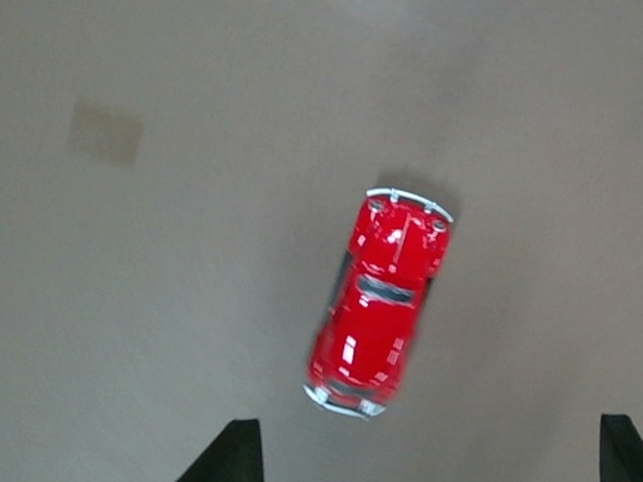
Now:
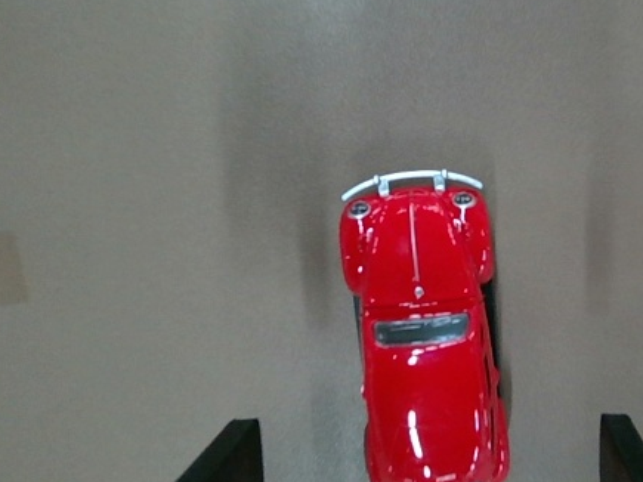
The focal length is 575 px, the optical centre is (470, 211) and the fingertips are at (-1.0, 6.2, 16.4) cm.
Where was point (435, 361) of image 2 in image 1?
[381, 311]
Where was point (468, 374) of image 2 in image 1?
[396, 327]
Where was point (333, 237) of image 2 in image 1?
[350, 212]
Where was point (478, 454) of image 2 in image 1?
[381, 376]
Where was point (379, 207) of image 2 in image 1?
[388, 209]
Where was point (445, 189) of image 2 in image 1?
[430, 214]
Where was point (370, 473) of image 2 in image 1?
[313, 362]
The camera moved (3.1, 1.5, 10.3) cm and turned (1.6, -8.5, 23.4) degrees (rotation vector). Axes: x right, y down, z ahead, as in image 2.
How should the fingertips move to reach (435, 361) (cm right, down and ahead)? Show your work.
Same point in image 1: (381, 311)
Lens distortion: small
Corrected for the turn = (381, 311) rotated by (-1.6, 8.5, -23.4) degrees = (514, 337)
Shift in x = 514 - 435 = 79 px
Pixels from centre = 514 - 470 = 44 px
Depth = (focal length * move right - pixels from centre * move ahead) / shift = (575 * 3.1 - 44 * 10.3) / 79 = (1782.5 - 453.2) / 79 = 1329.3 / 79 = 16.8 cm
Right of the camera = (x - centre x) * depth / focal length = (435 - 470) * 16.8 / 575 = -1.0 cm
Down from the camera = (y - centre y) * depth / focal length = (361 - 211) * 16.8 / 575 = 4.4 cm
Offset = (right, down, depth) - fingertips = (-1.0, 4.4, 16.8) - (-1.0, 6.2, 16.4) = (0.0, -1.8, 0.4) cm
If I closed now, would that point be between the fingertips? no
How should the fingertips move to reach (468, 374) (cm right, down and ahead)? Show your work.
Same point in image 1: (396, 327)
Lens distortion: small
Corrected for the turn = (396, 327) rotated by (-1.6, 8.5, -23.4) degrees = (535, 346)
Shift in x = 535 - 468 = 67 px
Pixels from centre = 535 - 470 = 65 px
Depth = (focal length * move right - pixels from centre * move ahead) / shift = (575 * 3.1 - 65 * 10.3) / 67 = (1782.5 - 669.5) / 67 = 1113 / 67 = 16.6 cm
Right of the camera = (x - centre x) * depth / focal length = (468 - 470) * 16.6 / 575 = -0.1 cm
Down from the camera = (y - centre y) * depth / focal length = (374 - 211) * 16.6 / 575 = 4.7 cm
Offset = (right, down, depth) - fingertips = (-0.1, 4.7, 16.6) - (-1.0, 6.2, 16.4) = (0.9, -1.5, 0.2) cm
If I closed now, would that point be between the fingertips? maybe
